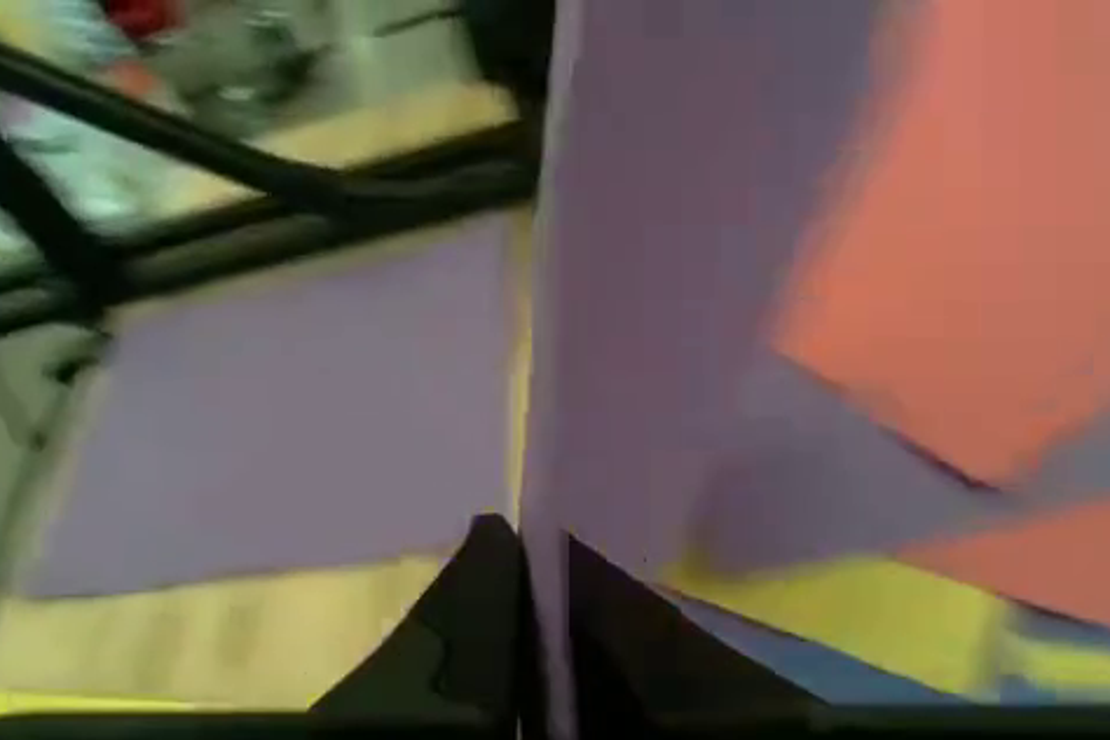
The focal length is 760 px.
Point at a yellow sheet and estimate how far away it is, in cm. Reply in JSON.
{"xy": [912, 621], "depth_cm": 28.0}
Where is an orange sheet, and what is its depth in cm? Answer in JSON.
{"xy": [1001, 293], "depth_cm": 34.4}
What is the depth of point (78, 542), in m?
0.463
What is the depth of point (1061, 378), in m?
0.312
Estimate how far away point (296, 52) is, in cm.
229.5
